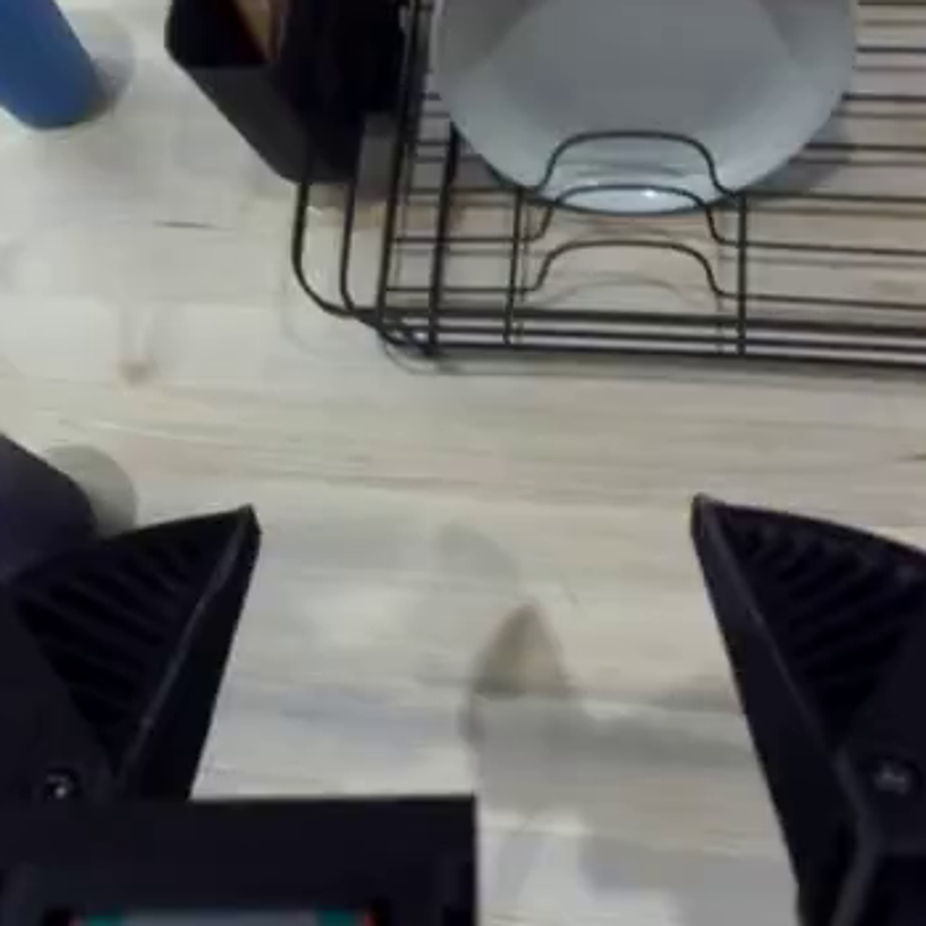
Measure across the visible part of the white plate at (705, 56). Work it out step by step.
True size ≈ 17.4 cm
Edge pixels: (440, 93), (842, 93)
Size in pixels = 842 - 440 = 402 px
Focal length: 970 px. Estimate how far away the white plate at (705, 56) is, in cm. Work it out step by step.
Distance from the camera = focal length · true size / size in pixels = 970 · 17.4 / 402 = 42.0 cm
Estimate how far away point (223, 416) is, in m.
0.494
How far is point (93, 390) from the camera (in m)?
0.507
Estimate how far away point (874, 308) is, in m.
0.461
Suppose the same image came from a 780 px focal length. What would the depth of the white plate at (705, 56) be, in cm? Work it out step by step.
Distance from the camera = focal length · true size / size in pixels = 780 · 17.4 / 402 = 33.8 cm
